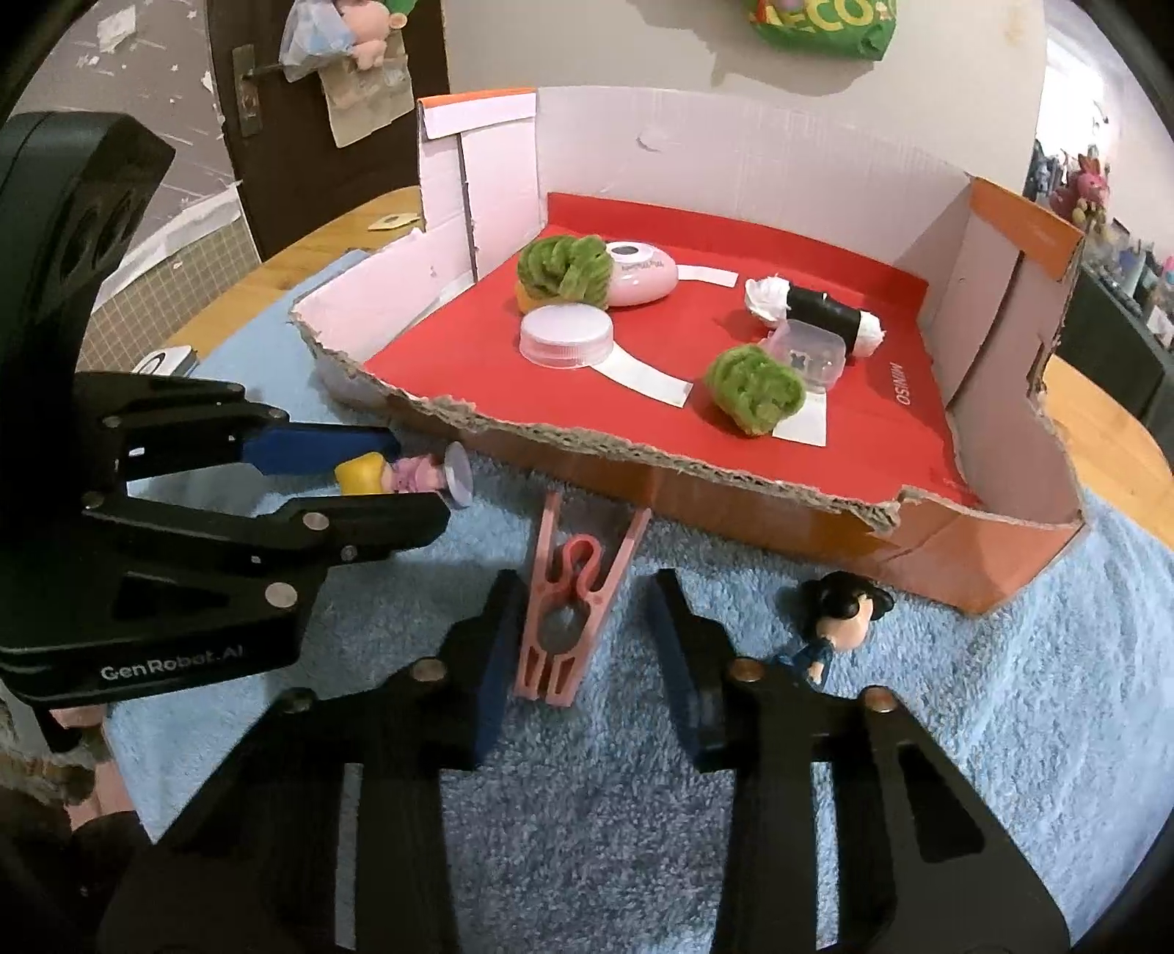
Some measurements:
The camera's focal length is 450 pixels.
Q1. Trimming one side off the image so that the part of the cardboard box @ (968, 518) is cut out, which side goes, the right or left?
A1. Right.

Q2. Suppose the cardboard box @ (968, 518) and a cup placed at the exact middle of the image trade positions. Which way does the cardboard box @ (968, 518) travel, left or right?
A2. Left.

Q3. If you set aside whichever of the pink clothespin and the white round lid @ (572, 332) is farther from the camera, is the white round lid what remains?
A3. No.

